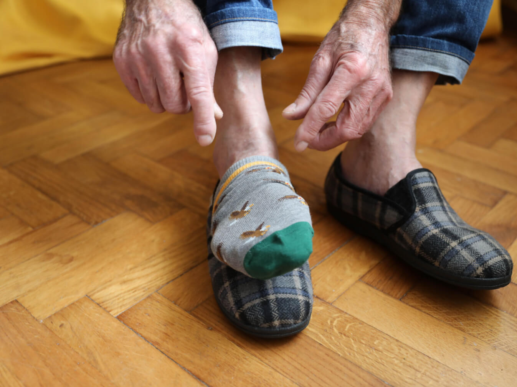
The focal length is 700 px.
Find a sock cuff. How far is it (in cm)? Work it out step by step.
Pixel: (243, 167)
Endpoints: (213, 196), (275, 158)
Size in the image = sqrt((275 - 213)^2 + (196 - 158)^2) = 73 px
Physical size: about 8.9 cm
Distance = focal length * physical size / size in the image = 700 * 8.9 / 73 = 85.3 cm
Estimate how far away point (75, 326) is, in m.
0.806
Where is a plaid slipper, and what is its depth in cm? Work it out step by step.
Pixel: (420, 230)
Endpoints: (326, 178), (510, 277)
Size in the image = sqrt((510 - 326)^2 + (277 - 178)^2) = 209 px
Physical size: about 26.6 cm
Distance = focal length * physical size / size in the image = 700 * 26.6 / 209 = 89.1 cm
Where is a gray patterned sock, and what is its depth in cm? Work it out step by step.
Pixel: (260, 220)
Endpoints: (245, 159), (273, 276)
Size in the image = sqrt((273 - 245)^2 + (276 - 159)^2) = 120 px
Physical size: about 13.6 cm
Distance = focal length * physical size / size in the image = 700 * 13.6 / 120 = 79.3 cm
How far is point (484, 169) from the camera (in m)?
1.150
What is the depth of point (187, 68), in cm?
78.3
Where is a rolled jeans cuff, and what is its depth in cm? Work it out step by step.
Pixel: (430, 57)
Endpoints: (390, 47), (468, 66)
Size in the image = sqrt((468 - 390)^2 + (66 - 47)^2) = 80 px
Physical size: about 10.7 cm
Distance = focal length * physical size / size in the image = 700 * 10.7 / 80 = 93.6 cm
